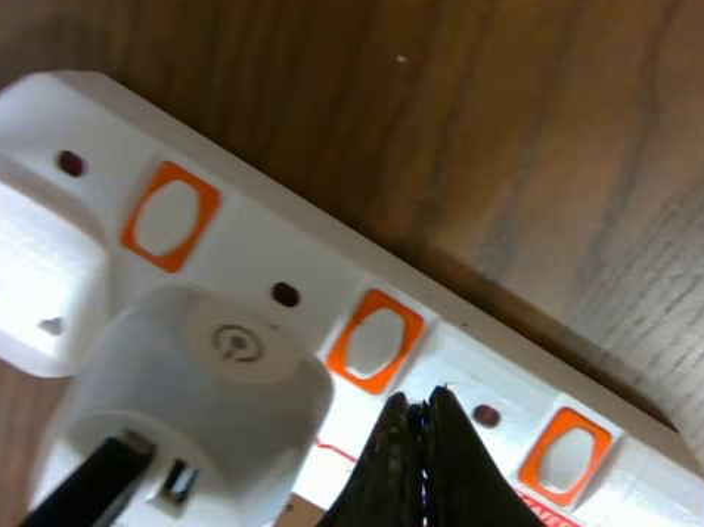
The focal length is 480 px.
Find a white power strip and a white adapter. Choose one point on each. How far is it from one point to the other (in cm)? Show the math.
White power strip: at (92, 194), depth ≈ 10.3 cm
White adapter: at (199, 380), depth ≈ 8.0 cm
Gap across the image ≈ 4.8 cm
Depth gap = 10.3 - 8.0 = 2.3 cm
Total distance = √(gap across the image² + depth gap²) = √(4.8² + 2.3²) = 5.3 cm
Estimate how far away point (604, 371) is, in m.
0.131
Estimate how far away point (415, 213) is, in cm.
12.2
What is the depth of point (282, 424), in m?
0.084
